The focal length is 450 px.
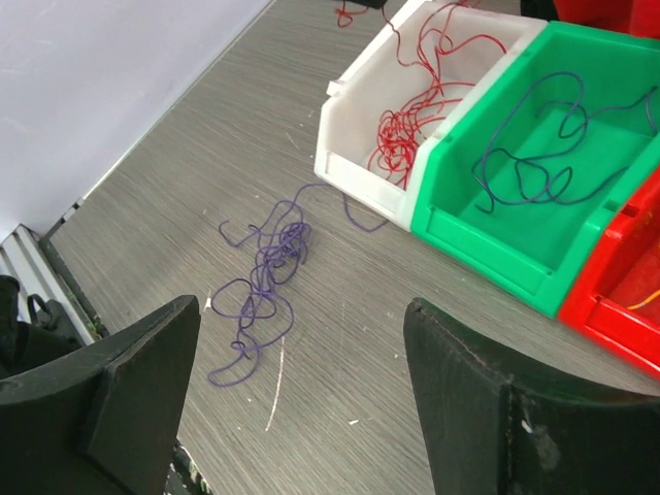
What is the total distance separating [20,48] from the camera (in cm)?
56.7

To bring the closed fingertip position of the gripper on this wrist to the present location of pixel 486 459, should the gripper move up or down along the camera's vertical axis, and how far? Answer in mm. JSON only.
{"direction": "down", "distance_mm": 20}

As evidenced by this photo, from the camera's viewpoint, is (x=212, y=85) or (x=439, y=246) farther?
(x=212, y=85)

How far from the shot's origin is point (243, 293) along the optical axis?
1.395 feet

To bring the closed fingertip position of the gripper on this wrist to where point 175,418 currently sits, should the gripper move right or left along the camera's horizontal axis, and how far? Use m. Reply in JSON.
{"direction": "left", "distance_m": 0.033}

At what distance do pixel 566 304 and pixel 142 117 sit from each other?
68.1 cm

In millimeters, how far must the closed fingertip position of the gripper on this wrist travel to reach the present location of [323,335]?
228

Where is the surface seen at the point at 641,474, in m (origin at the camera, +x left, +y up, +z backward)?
(-0.035, -0.025, -0.051)

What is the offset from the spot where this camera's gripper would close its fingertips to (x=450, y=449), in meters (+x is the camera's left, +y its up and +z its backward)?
(-0.039, -0.027, 0.045)

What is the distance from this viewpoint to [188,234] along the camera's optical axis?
49.9 centimetres

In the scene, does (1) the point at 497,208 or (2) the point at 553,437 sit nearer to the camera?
(2) the point at 553,437

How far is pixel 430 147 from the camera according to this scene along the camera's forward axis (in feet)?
1.063

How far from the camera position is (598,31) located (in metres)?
0.316

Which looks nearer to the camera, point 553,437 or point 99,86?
point 553,437

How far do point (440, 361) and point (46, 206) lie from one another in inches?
29.20

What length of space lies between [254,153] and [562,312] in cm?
37.1

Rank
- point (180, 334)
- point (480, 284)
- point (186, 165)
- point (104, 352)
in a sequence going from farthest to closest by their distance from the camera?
1. point (186, 165)
2. point (480, 284)
3. point (180, 334)
4. point (104, 352)

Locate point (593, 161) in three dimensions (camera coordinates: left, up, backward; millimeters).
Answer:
(-202, 66, -352)

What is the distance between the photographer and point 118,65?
659 mm

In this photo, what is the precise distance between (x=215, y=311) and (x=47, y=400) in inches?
14.72

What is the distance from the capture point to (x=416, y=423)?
310 mm

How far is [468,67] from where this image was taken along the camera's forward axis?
409mm

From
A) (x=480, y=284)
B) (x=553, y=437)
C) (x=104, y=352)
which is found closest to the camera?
(x=553, y=437)

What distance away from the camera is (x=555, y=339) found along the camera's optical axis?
30.4 centimetres

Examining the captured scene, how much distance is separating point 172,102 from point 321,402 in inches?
23.54

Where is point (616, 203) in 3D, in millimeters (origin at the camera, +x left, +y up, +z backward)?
(-158, 24, -254)

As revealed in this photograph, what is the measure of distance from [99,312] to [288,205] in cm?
25.1
